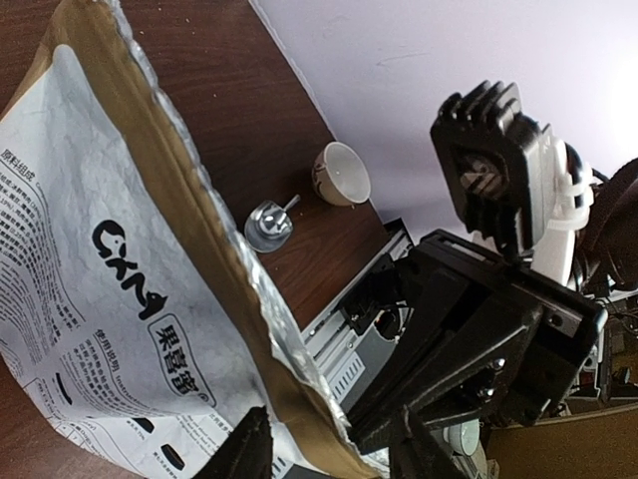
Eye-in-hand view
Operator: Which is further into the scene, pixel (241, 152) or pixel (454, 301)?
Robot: pixel (241, 152)
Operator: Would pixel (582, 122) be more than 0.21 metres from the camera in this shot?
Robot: Yes
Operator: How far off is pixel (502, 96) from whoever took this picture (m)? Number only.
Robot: 0.077
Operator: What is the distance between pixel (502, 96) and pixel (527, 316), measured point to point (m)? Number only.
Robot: 0.079
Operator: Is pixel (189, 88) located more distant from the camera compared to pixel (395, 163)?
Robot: No
